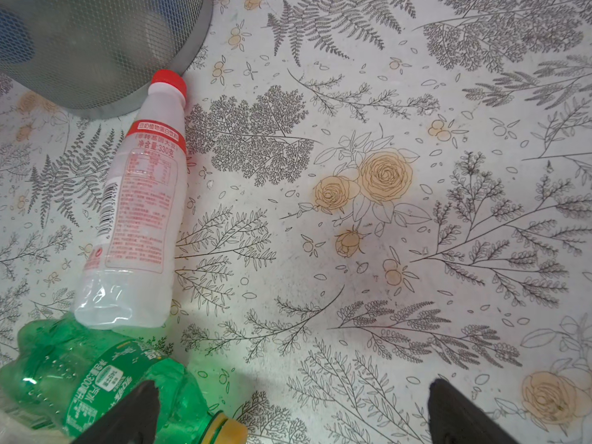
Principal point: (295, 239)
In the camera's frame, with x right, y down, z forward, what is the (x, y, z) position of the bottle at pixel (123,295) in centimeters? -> [-10.3, 3.2, 16.8]
